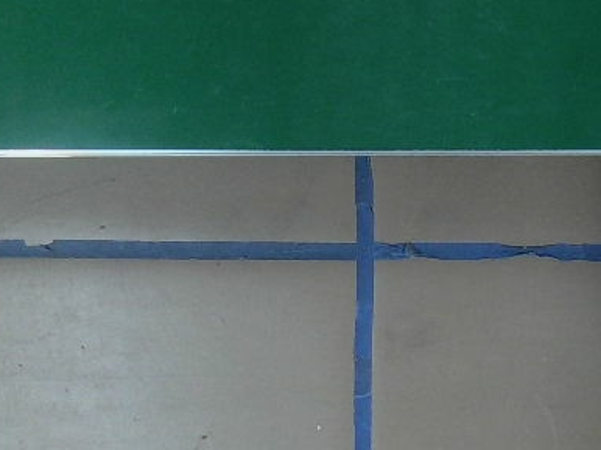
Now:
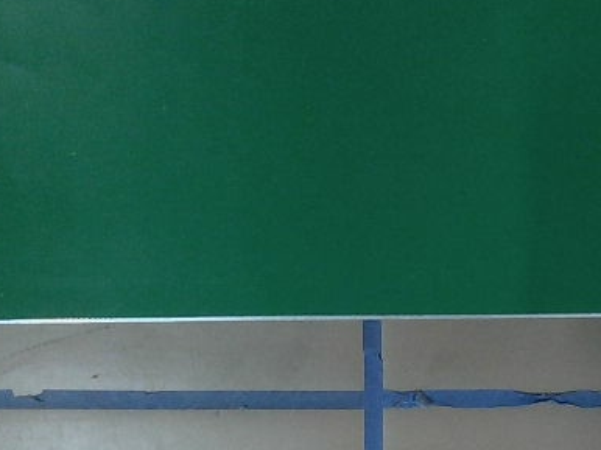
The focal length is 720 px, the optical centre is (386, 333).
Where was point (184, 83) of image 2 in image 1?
out of view
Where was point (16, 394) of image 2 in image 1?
[28, 244]
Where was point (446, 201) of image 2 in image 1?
[433, 38]
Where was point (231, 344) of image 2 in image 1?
[230, 196]
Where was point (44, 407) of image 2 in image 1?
[55, 256]
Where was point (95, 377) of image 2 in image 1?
[102, 227]
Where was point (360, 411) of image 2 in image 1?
[353, 262]
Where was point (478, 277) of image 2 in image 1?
[463, 112]
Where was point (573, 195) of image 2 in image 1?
[554, 33]
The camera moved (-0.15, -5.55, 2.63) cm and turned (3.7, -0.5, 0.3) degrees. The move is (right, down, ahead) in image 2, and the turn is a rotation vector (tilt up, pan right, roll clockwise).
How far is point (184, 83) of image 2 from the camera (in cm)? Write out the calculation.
In image 1: out of view, so can't triangulate
Estimated depth ~ 29.9 cm
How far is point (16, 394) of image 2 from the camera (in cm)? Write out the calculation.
In image 1: (28, 244)
Lens distortion: small
Corrected for the turn = (28, 244) rotated by (-3.7, 0.5, -0.3) degrees = (38, 293)
Parallax in y = 293 - 394 = -101 px
Pixels from centre = 293 - 333 = -40 px
Depth = (focal length * move down - pixels from centre * move ahead) / parallax = (720 * (-5.55) - (-40) * 2.63) / (-101) = (-3996 - (-105.2)) / (-101) = -3890.8 / (-101) = 38.5 cm
